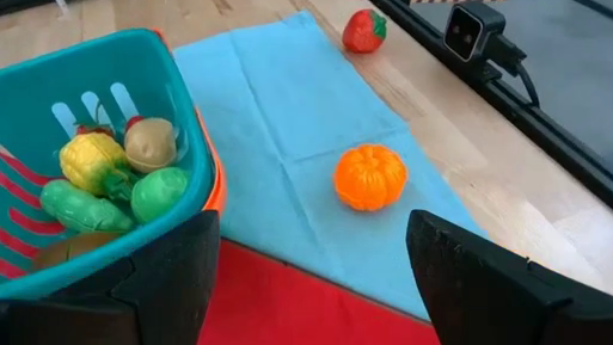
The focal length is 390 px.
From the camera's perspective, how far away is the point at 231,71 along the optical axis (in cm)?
42.8

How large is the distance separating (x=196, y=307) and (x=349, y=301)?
182 mm

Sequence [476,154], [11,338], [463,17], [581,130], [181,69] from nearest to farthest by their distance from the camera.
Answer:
[11,338] → [476,154] → [463,17] → [181,69] → [581,130]

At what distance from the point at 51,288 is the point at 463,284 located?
7.38 inches

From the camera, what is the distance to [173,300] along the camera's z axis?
0.071 metres

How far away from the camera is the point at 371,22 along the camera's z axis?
15.99 inches

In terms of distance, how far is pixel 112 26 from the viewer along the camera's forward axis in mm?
522

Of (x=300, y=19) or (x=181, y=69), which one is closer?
(x=181, y=69)

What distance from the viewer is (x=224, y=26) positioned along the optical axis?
1.631ft

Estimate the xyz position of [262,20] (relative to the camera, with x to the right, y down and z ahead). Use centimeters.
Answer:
(-5.9, -20.0, 50.2)

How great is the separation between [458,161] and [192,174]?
22.3 cm

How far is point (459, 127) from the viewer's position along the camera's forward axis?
1.168 feet

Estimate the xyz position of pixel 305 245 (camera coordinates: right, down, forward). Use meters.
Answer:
(-0.001, 0.052, 0.281)

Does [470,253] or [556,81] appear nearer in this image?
[470,253]

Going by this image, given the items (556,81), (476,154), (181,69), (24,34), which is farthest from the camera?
(556,81)

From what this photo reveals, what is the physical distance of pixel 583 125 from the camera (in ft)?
4.876

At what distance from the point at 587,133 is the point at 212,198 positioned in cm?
165.6

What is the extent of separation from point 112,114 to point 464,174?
321 mm

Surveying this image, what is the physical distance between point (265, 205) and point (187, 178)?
6.6 cm

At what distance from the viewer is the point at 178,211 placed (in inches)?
7.82

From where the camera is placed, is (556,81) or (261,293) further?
(556,81)

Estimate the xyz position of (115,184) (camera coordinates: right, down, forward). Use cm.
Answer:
(-15.1, 1.0, 29.6)

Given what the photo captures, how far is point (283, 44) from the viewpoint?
453mm
